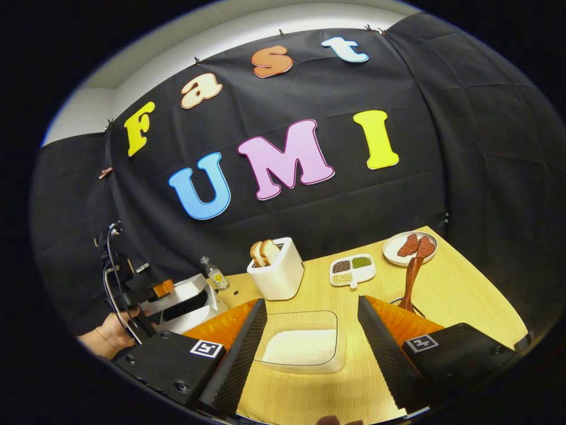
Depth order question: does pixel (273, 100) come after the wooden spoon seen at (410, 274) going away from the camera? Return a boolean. True
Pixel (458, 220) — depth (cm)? It's 69 cm away.
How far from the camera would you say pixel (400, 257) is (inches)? Its depth is about 21 in.
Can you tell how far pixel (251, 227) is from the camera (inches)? 35 in.
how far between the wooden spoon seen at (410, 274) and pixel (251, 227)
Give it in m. roughly 0.72 m
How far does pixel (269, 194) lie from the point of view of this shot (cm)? I'd say 83 cm.
